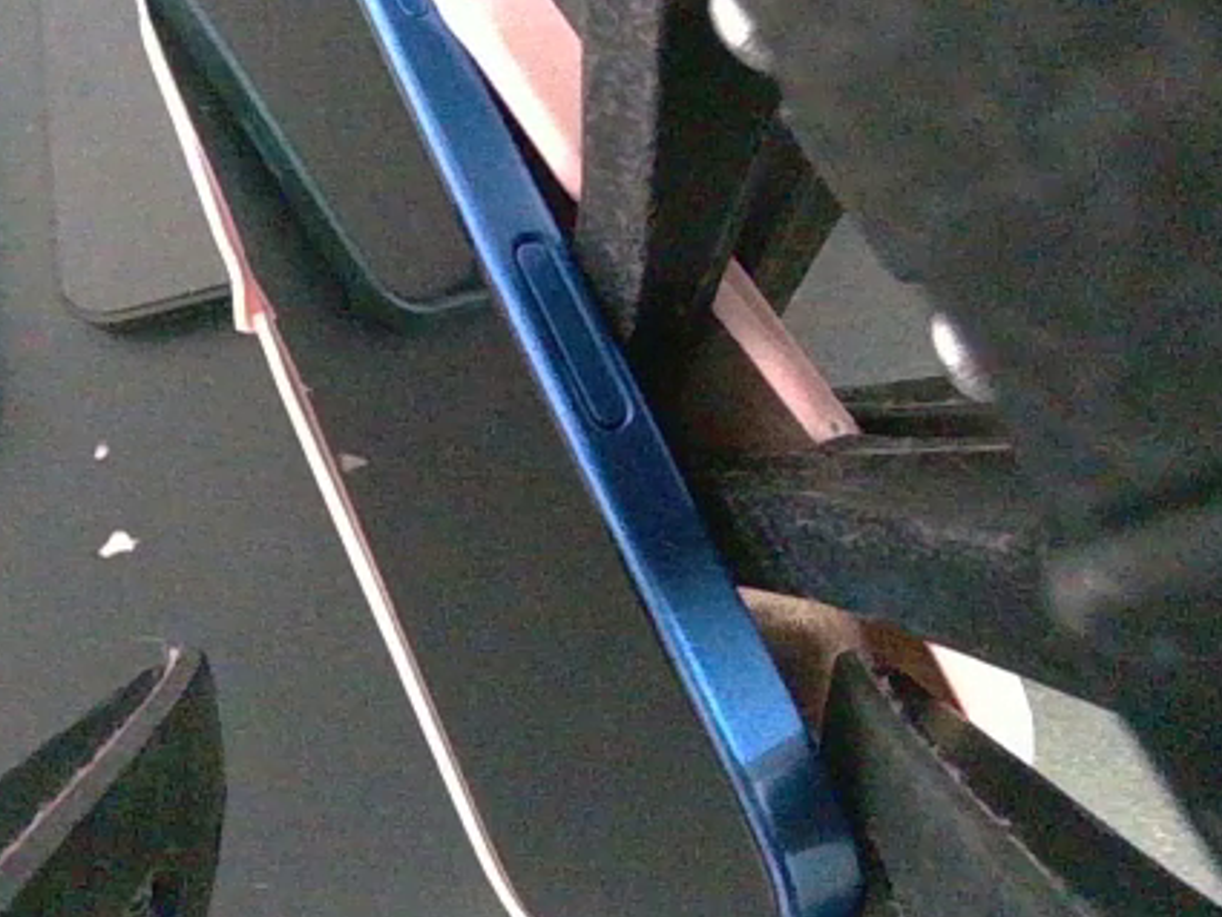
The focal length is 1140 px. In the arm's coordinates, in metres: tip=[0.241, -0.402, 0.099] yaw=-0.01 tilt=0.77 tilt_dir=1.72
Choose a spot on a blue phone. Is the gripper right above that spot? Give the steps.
Blue phone: at (800, 898)
Spot straight below the gripper: (544, 725)
Error right in the picture ≈ 0.022 m
Error up in the picture ≈ -0.011 m
Picture right, in the arm's axes = (cos(yaw), sin(yaw)) = (cos(-0.01), sin(-0.01)) = (1.000, -0.010)
Picture up, in the arm's axes = (-sin(yaw), cos(yaw)) = (0.010, 1.000)
Move = error right * picture right + error up * picture up = 0.022 * (1.000, -0.010) + (-0.011) * (0.010, 1.000) = (0.022, -0.011) m
New position = tip + move = (0.241, -0.402) + (0.022, -0.011) = (0.263, -0.413) m
Distance to move = sqrt(0.022^2 + (-0.011)^2) = 0.025 m
Lined up (within 0.02 m)? 0.025 >= 0.02, so no
